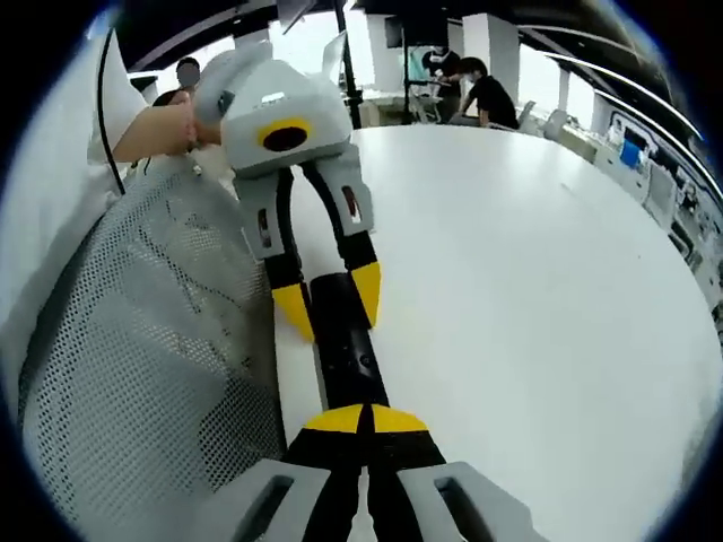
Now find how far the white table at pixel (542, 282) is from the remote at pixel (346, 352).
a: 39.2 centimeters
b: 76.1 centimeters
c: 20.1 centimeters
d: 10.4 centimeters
c
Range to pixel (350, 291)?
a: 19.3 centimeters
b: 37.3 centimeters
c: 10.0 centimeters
a
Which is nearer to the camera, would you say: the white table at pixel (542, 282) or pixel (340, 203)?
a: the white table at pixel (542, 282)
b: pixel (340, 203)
b
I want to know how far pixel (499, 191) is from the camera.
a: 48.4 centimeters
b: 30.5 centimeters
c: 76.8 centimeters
b
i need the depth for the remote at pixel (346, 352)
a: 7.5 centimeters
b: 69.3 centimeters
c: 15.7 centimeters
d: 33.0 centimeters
c
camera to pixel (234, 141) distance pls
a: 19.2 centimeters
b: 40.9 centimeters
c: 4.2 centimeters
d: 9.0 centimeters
d
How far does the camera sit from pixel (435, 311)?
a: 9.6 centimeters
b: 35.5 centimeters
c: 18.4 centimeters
c
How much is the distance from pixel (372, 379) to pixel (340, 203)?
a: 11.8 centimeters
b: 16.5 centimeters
a
